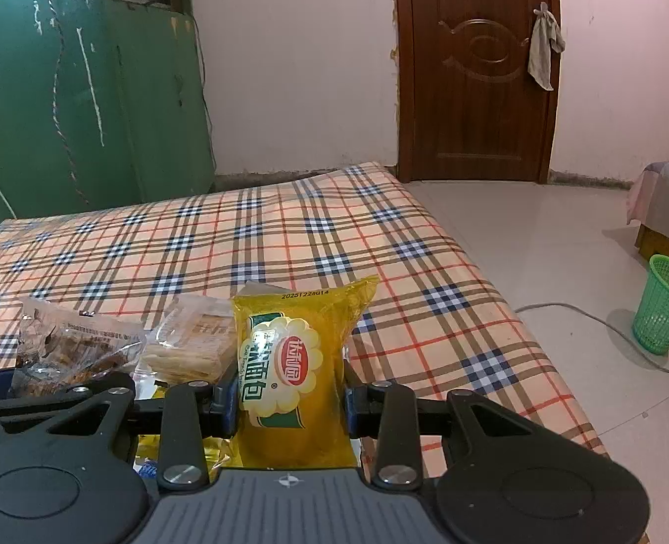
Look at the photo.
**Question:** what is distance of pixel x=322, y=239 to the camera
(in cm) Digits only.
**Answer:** 47.5

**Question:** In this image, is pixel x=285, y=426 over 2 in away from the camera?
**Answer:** yes

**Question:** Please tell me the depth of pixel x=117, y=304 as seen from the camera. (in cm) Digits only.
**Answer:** 36.2

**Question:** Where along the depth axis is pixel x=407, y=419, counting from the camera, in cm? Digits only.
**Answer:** 7.8

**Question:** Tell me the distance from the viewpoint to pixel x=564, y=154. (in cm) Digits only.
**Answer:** 173.2

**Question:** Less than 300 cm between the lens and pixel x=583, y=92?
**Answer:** yes

